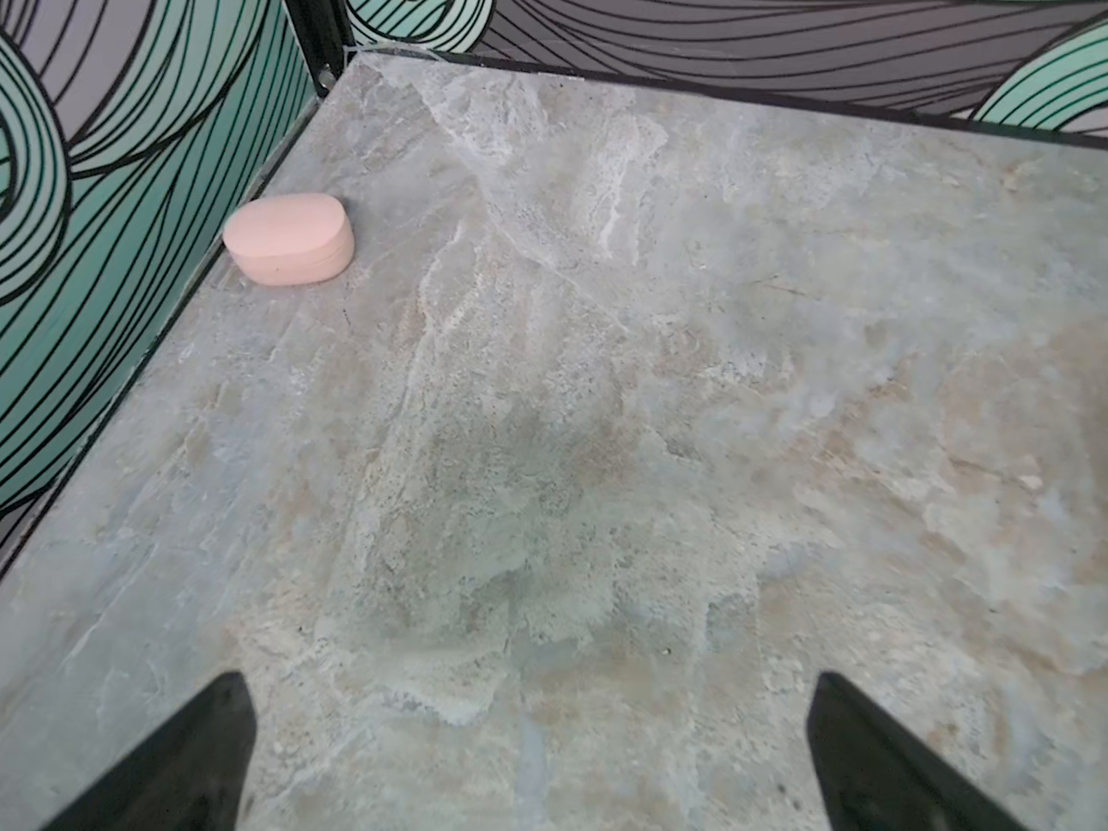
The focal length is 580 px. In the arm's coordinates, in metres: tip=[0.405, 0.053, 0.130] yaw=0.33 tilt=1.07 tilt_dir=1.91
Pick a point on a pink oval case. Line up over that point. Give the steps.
Pink oval case: pixel (289, 240)
Going straight down, the gripper lands at: (542, 734)
Offset right in the image: about -0.119 m
Offset up in the image: about 0.191 m
Image right, in the arm's axes = (cos(yaw), sin(yaw)) = (cos(0.33), sin(0.33)) = (0.946, 0.324)
Image up, in the arm's axes = (-sin(yaw), cos(yaw)) = (-0.324, 0.946)
Move = offset right * image right + offset up * image up = -0.119 * (0.946, 0.324) + 0.191 * (-0.324, 0.946) = (-0.174, 0.142) m
Goal = tip + move = (0.405, 0.053) + (-0.174, 0.142) = (0.231, 0.195) m
Length of the move = sqrt((-0.174)^2 + 0.142^2) = 0.225 m
Lined up before moving (within 0.02 m)? 0.225 >= 0.02, so no
